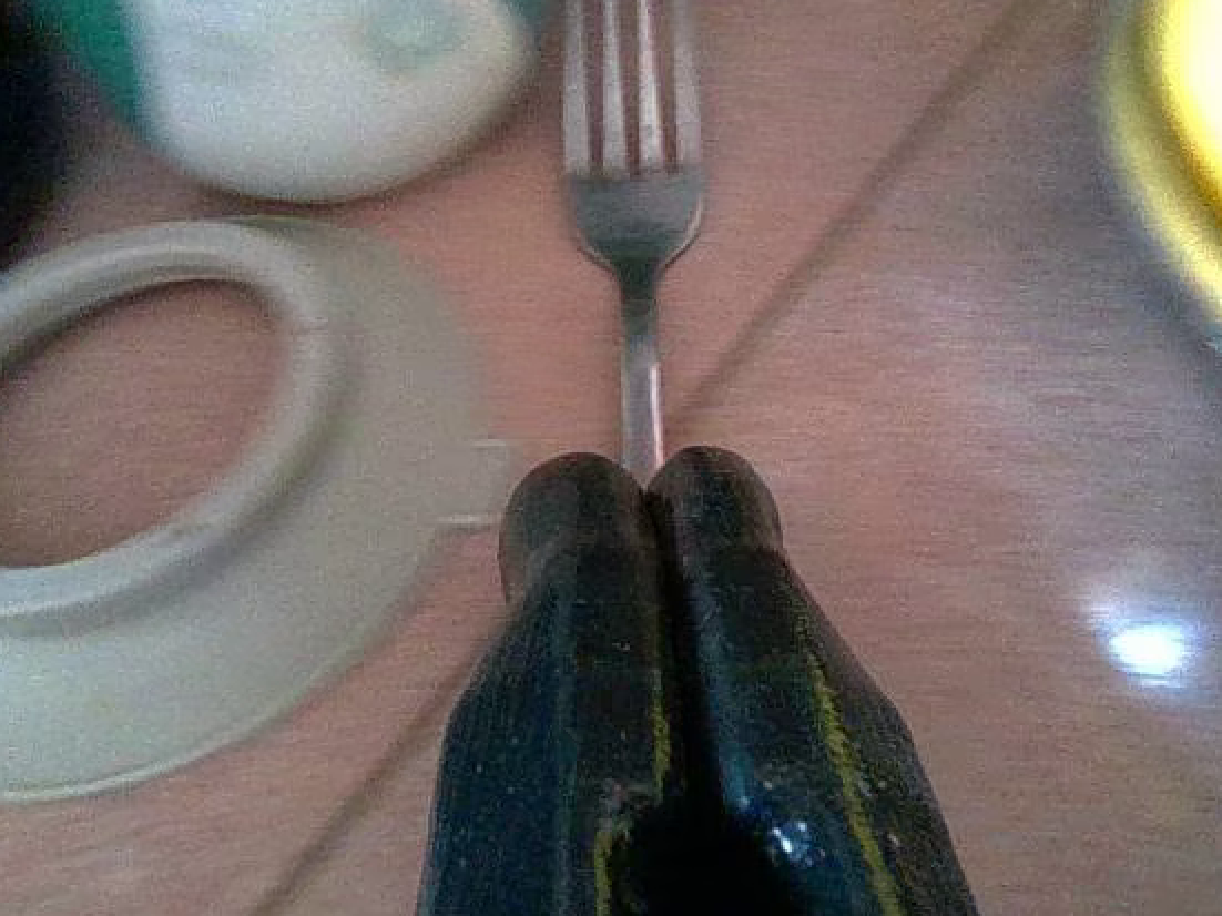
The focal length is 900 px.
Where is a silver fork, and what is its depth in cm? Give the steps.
Location: (633, 202)
Edge pixels: (568, 198), (701, 193)
Size in the image = √((701 − 568)² + (198 − 193)²) = 133 px
Real size ≈ 2.2 cm
Depth = focal length × real size ÷ size in the image = 900 × 2.2 ÷ 133 = 14.9 cm
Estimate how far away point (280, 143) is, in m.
0.13
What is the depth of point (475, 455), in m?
0.12
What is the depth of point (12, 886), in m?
0.10
